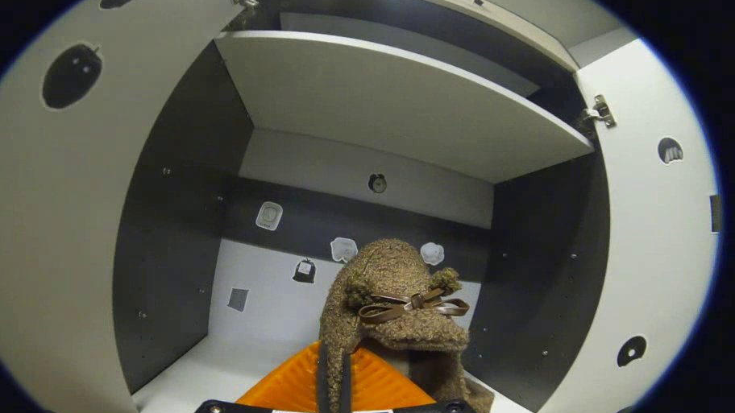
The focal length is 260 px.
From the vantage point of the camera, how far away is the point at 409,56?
0.21 metres

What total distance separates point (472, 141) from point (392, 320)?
1.051ft

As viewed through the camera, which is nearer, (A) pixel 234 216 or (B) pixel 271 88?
(B) pixel 271 88

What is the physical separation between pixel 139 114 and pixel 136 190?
0.07 meters

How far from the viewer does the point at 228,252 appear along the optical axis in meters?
0.37

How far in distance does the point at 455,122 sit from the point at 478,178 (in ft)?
0.68

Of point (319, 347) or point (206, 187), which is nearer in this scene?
point (319, 347)

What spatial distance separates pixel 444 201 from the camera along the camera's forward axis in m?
0.46

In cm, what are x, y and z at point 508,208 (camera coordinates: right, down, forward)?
(26.6, -0.1, 43.3)

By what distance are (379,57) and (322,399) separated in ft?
0.97

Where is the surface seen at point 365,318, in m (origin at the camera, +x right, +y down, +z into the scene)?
(0.000, 0.071, 0.131)

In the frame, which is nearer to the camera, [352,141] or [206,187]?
[206,187]

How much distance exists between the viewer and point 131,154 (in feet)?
0.36

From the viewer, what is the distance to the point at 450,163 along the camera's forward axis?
0.45m

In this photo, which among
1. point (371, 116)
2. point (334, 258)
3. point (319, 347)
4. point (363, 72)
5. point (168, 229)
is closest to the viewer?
point (319, 347)

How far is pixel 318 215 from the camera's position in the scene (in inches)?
16.00

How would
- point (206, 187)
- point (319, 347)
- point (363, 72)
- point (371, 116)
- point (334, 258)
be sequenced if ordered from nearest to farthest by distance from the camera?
point (319, 347) < point (363, 72) < point (206, 187) < point (371, 116) < point (334, 258)

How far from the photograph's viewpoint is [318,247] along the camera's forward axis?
40.0 cm

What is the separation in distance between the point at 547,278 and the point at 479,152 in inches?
9.50

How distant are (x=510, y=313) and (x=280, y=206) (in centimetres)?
42.7

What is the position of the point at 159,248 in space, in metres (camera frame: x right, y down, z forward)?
(-0.203, 0.042, 0.189)

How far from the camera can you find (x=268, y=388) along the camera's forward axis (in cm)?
7.2

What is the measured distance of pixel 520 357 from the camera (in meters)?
0.27
